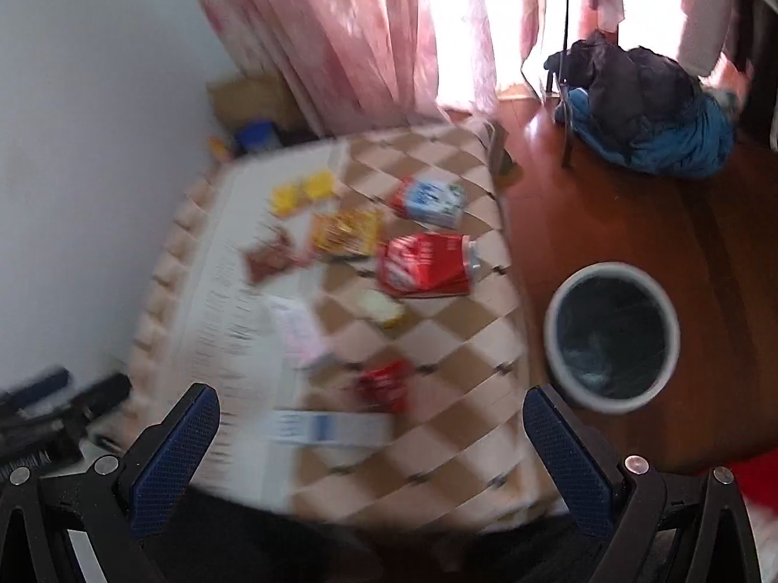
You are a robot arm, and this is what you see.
i want the blue carton at (429, 202) where the white-rimmed bin at (613, 337) is. how far left/right, up/down and forward/back in camera terms?
[1] 43.4 cm to the right, then 21.7 cm up, then 18.2 cm forward
[2] 43.4 cm to the left, then 21.7 cm down, then 18.2 cm forward
[3] 43.4 cm to the right, then 21.7 cm down, then 18.2 cm forward
[4] 43.4 cm to the left, then 21.7 cm up, then 18.2 cm forward
Answer: [3] 43.4 cm to the right, then 21.7 cm down, then 18.2 cm forward
Is the blue carton at (429, 202) too wide relative to a 3 cm gripper opening?
[1] No
[2] Yes
Answer: [2] Yes
